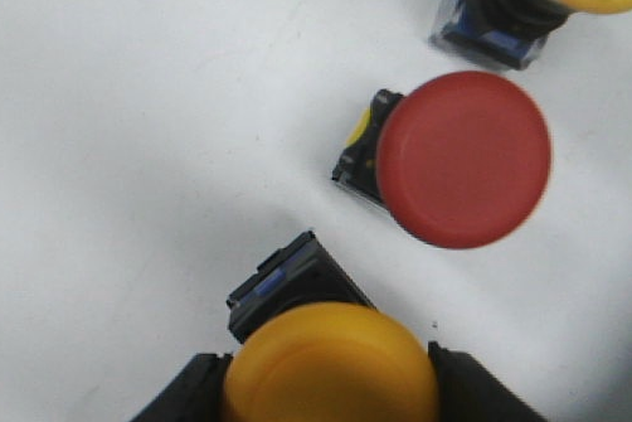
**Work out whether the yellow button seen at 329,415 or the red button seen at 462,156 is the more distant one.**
The red button, by depth.

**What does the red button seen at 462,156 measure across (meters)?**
Just about 0.04 meters.

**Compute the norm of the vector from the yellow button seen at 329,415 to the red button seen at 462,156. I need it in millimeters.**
Around 60 millimeters, point to point.

